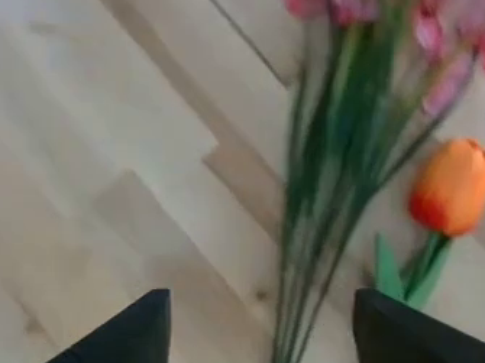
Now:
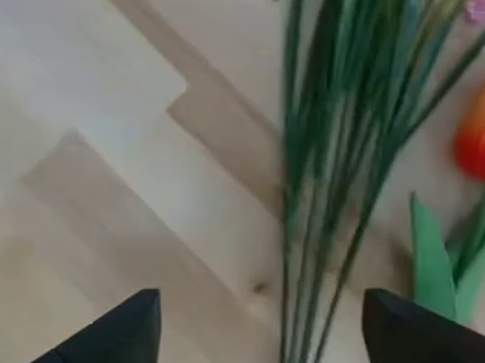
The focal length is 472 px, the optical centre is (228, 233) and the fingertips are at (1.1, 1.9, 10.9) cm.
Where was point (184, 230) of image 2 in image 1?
[208, 249]
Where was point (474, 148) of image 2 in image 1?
[419, 203]
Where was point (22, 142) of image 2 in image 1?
[90, 176]
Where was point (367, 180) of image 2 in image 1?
[345, 220]
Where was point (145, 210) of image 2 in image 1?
[180, 232]
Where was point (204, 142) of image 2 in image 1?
[228, 185]
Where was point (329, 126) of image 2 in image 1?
[320, 179]
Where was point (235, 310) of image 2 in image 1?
[241, 311]
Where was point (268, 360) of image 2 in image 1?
[263, 351]
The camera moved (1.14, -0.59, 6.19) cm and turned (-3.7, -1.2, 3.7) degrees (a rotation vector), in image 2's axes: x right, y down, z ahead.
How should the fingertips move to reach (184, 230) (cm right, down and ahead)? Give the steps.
Match in image 1: (208, 249)
Lens distortion: small
With the camera's turn undone = (208, 249) rotated by (3.7, 1.2, -3.7) degrees = (218, 219)
Disparity in x = 218 - 184 = 34 px
Pixels from centre = 218 - 228 = -10 px
Depth = (focal length · move right - pixels from centre · move ahead) / disparity = (472 · 1.14 - (-10) · 6.19) / 34 = (538.08 - (-61.9)) / 34 = 599.98 / 34 = 17.6 cm
Right of the camera = (x - centre x) · depth / focal length = (184 - 228) · 17.6 / 472 = -1.6 cm
Down from the camera = (y - centre y) · depth / focal length = (230 - 233) · 17.6 / 472 = -0.1 cm
From the fingertips = (right, down, depth) - fingertips = (-1.6, -0.1, 17.6) - (1.1, 1.9, 10.9) = (-2.7, -2.0, 6.7) cm
Between the fingers? no
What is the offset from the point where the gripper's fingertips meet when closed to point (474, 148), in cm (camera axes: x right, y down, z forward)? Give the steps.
Match in image 1: (419, 203)
Lens distortion: small
With the camera's turn undone = (419, 203) rotated by (3.7, 1.2, -3.7) degrees = (429, 159)
Disparity in x = 429 - 474 = -45 px
Pixels from centre = 429 - 228 = 201 px
Depth = (focal length · move right - pixels from centre · move ahead) / disparity = (472 · 1.14 - 201 · 6.19) / (-45) = (538.08 - 1244.19) / (-45) = -706.11 / (-45) = 15.7 cm
Right of the camera = (x - centre x) · depth / focal length = (474 - 228) · 15.7 / 472 = 8.2 cm
Down from the camera = (y - centre y) · depth / focal length = (148 - 233) · 15.7 / 472 = -2.8 cm
From the fingertips = (right, down, depth) - fingertips = (8.2, -2.8, 15.7) - (1.1, 1.9, 10.9) = (7.1, -4.7, 4.8) cm
Between the fingers? no
